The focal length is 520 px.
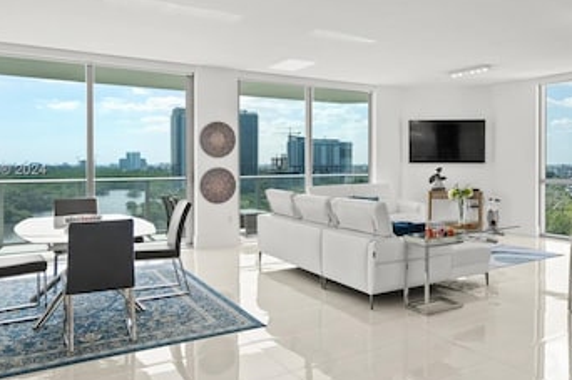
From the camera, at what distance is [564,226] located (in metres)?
8.27

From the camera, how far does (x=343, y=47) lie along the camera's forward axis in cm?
647

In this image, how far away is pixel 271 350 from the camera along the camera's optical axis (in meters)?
3.71

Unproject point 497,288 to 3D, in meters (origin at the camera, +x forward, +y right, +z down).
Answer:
(5.14, 2.20, 1.02)

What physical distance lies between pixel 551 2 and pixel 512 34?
1.18 metres

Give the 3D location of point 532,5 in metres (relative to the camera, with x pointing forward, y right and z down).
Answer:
(4.37, 2.24, -1.67)

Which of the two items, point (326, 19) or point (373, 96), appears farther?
point (373, 96)

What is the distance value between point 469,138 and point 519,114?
1.01 m

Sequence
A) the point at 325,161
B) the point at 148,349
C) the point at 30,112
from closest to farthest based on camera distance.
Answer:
1. the point at 148,349
2. the point at 30,112
3. the point at 325,161

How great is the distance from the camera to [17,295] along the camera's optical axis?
552 centimetres

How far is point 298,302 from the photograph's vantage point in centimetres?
493

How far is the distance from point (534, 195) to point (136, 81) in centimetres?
668

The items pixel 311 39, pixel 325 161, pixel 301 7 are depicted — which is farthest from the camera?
pixel 325 161

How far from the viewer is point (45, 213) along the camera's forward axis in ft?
24.7

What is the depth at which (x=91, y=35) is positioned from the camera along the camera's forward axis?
6304 mm

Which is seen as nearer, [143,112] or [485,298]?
[485,298]

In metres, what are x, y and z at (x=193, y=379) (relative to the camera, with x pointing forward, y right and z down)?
(3.31, -0.53, 1.14)

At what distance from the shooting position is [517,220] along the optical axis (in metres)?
8.80

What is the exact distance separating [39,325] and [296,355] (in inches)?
82.0

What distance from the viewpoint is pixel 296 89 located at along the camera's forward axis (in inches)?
360

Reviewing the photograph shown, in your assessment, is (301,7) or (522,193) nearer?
(301,7)

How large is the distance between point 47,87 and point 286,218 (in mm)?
3769

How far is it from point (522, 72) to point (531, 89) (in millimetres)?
927
